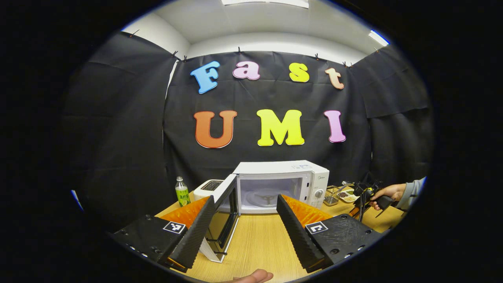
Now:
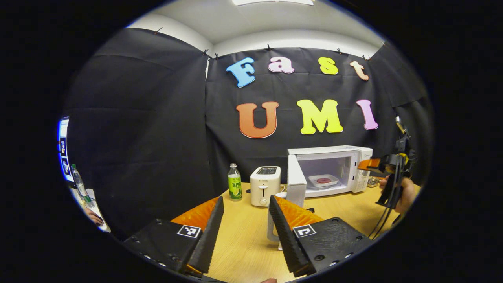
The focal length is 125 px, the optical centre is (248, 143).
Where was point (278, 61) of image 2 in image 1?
[245, 66]
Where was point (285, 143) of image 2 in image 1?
[240, 154]
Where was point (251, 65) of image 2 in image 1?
[215, 70]
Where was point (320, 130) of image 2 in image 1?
[279, 142]
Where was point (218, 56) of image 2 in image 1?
[187, 58]
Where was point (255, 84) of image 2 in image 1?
[216, 91]
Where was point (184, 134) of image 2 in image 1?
[142, 142]
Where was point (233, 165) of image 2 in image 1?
[180, 178]
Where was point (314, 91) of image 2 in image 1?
[277, 100]
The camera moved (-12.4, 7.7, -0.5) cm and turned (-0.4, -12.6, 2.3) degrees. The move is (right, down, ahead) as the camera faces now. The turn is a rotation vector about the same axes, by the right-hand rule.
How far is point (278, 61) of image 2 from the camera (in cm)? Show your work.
Match in image 1: (245, 66)
Lens distortion: too large to triangulate
Depth by eye: about 86.4 cm
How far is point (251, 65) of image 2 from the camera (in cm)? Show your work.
Match in image 1: (215, 70)
Lens distortion: too large to triangulate
Depth by eye: about 90.4 cm
